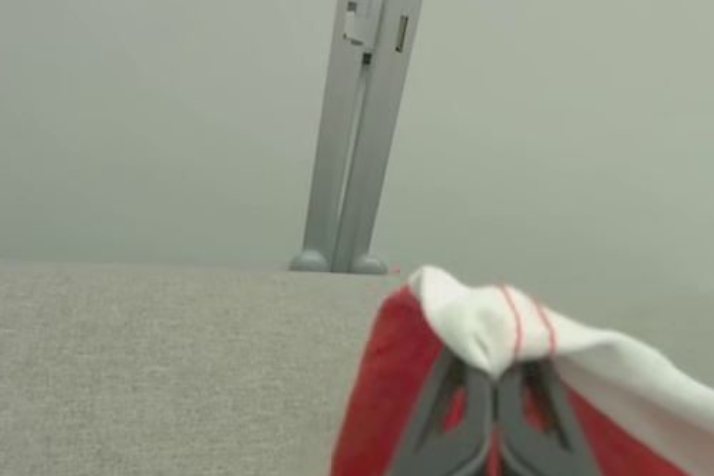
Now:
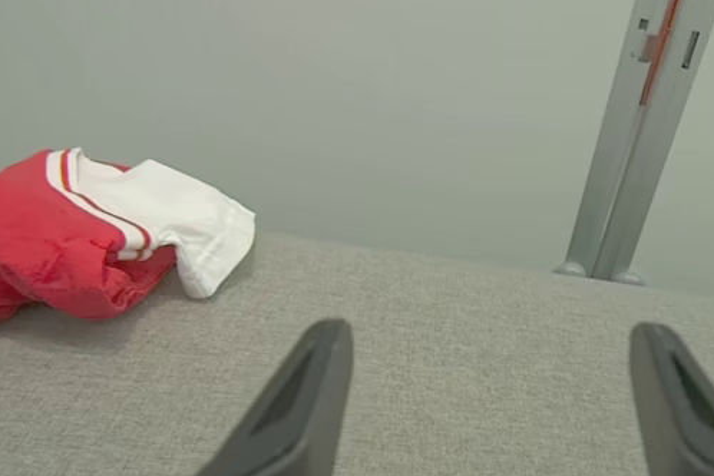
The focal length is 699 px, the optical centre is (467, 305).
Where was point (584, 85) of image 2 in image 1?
[298, 69]
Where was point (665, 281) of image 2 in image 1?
[405, 260]
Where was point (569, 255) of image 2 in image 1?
[306, 243]
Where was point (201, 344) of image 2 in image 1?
out of view
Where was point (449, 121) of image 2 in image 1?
[154, 110]
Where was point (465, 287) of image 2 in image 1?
[168, 298]
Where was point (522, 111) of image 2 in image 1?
[235, 97]
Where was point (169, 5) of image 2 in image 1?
out of view
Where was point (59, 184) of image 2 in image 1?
out of view
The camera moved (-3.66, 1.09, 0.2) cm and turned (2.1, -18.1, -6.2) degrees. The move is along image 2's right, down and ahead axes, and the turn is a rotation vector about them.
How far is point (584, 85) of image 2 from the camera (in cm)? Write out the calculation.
Same point in image 1: (298, 69)
Lens distortion: small
Corrected for the turn = (298, 69) rotated by (-2.1, 18.1, 6.2) degrees = (547, 97)
Disparity in x = 547 − 584 = -37 px
Pixels from centre = 547 − 467 = 80 px
Depth = (focal length × move right − pixels from centre × move ahead) ÷ disparity = (699 × (-3.66) − 80 × 0.2) ÷ (-37) = (-2558.34 − 16) ÷ (-37) = -2574.34 ÷ (-37) = 69.6 cm
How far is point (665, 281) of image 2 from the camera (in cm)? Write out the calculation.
Same point in image 1: (405, 260)
Lens distortion: small
Corrected for the turn = (405, 260) rotated by (-2.1, 18.1, 6.2) degrees = (632, 291)
Disparity in x = 632 − 665 = -33 px
Pixels from centre = 632 − 467 = 165 px
Depth = (focal length × move right − pixels from centre × move ahead) ÷ disparity = (699 × (-3.66) − 165 × 0.2) ÷ (-33) = (-2558.34 − 33) ÷ (-33) = -2591.34 ÷ (-33) = 78.5 cm
